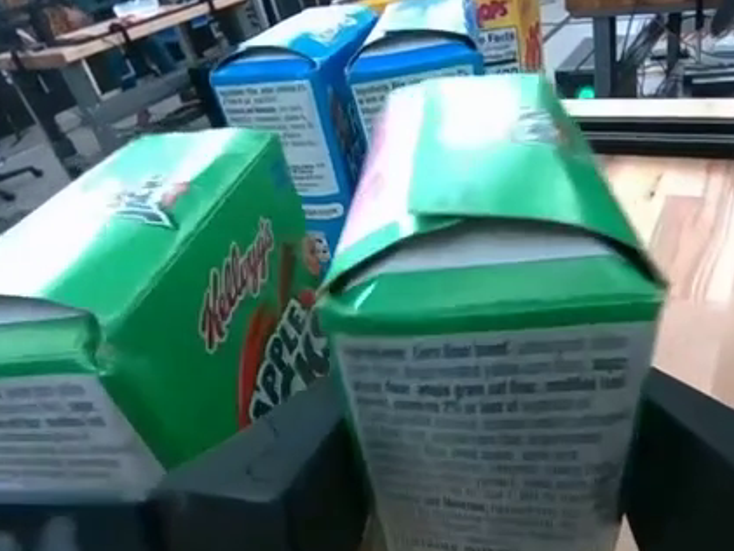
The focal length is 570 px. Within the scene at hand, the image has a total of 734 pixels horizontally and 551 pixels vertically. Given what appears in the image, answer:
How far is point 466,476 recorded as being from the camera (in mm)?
74

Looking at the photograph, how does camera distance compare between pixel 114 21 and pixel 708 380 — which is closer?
pixel 708 380

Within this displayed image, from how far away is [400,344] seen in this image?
63 millimetres

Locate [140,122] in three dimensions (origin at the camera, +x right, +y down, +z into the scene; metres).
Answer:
(-1.478, -1.011, 3.966)

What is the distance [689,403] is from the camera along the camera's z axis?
7.5 centimetres

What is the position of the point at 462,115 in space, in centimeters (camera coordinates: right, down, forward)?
(1.5, -2.5, 8.9)

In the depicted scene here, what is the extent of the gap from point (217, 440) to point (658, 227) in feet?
1.689

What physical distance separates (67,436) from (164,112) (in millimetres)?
4312

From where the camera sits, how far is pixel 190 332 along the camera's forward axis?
3.83 inches

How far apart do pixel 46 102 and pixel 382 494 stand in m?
4.139

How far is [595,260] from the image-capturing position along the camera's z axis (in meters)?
0.058

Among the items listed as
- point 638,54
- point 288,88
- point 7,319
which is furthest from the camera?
point 638,54

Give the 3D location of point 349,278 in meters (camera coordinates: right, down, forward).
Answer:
(-0.002, 0.000, 0.066)

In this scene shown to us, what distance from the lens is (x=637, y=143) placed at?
2.086 feet

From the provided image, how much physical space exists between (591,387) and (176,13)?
3.891 meters

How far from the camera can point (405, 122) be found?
0.307 ft

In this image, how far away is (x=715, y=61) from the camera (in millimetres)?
2277

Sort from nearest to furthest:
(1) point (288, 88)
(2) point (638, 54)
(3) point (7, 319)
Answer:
1. (3) point (7, 319)
2. (1) point (288, 88)
3. (2) point (638, 54)

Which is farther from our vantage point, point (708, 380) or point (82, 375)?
point (708, 380)

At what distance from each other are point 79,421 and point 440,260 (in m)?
0.060

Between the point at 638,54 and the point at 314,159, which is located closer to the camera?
the point at 314,159

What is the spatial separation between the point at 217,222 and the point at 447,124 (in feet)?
0.147

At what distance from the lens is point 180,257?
0.095 m
